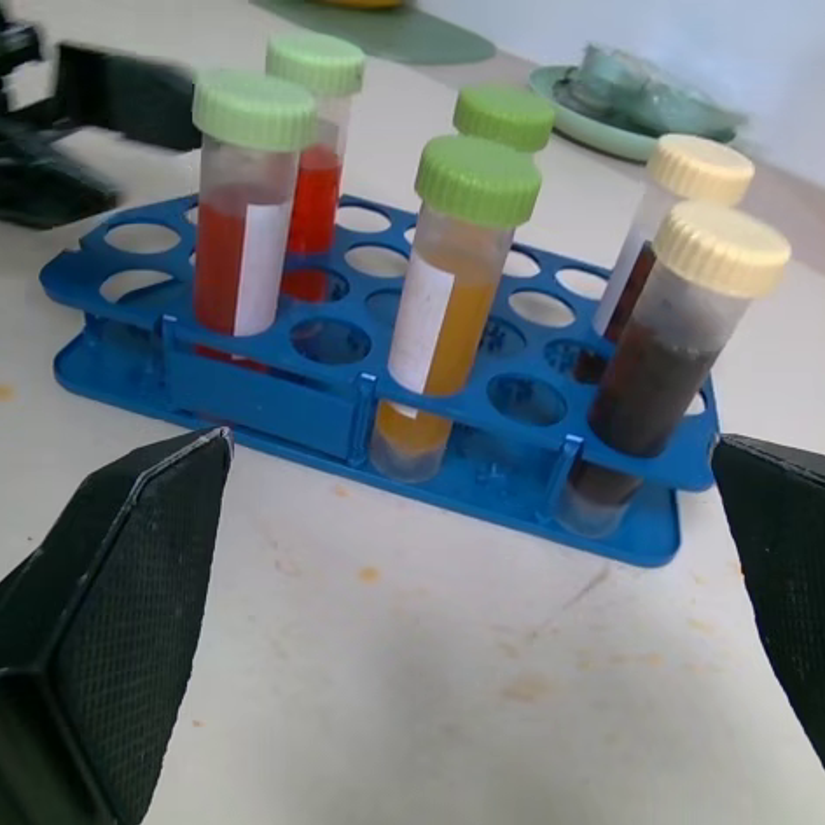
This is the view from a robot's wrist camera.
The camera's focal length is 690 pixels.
Prompt: As a diptych made by cutting this image in two, which panel omits the green cap seen at x=247, y=109, right or left?
A) left B) right
Response: B)

Prompt: If each half of the frame held a separate inventory, which half's inventory, left or right, would contain the green cap seen at x=247, y=109?
A) right B) left
Response: B)

